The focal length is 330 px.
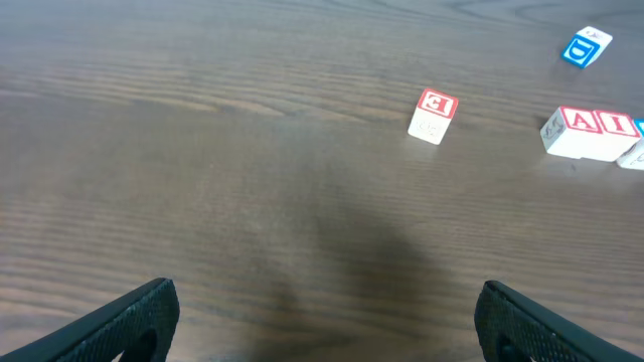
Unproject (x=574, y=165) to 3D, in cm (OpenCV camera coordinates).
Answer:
(21.6, -1.4, 28.1)

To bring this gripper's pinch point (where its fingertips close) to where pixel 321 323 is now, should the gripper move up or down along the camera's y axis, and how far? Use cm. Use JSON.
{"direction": "down", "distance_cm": 5.0}

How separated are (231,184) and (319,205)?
0.068 meters

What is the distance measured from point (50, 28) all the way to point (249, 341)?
401mm

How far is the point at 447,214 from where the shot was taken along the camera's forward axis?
0.242 metres

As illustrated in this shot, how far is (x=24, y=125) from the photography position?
0.267m

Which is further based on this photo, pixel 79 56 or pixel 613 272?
pixel 79 56

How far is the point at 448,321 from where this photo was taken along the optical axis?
19.7cm

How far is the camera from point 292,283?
0.671 ft

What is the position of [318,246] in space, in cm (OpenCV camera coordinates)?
(-0.5, 4.4, 22.1)

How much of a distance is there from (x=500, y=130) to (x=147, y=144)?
0.310 metres

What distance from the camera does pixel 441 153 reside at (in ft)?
0.916

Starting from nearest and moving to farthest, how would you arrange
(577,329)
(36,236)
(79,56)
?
(577,329), (36,236), (79,56)

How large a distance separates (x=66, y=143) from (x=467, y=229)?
1.040ft

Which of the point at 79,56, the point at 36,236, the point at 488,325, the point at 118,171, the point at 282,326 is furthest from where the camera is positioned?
the point at 79,56

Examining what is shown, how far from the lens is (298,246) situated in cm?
22.0

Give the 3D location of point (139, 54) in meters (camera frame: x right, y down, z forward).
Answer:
(-0.192, -0.131, 0.334)

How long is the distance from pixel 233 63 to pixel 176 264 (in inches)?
8.55

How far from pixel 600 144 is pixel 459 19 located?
244 millimetres

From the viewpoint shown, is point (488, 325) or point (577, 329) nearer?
point (577, 329)

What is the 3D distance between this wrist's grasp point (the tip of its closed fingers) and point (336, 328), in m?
0.109

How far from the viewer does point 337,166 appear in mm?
263

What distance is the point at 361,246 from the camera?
0.731 feet

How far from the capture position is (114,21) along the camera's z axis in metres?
0.369

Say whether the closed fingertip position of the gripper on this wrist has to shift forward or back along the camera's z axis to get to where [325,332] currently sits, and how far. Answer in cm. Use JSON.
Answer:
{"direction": "forward", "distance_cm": 9.4}

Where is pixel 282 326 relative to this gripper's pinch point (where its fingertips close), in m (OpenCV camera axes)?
(-0.024, 0.050, 0.094)
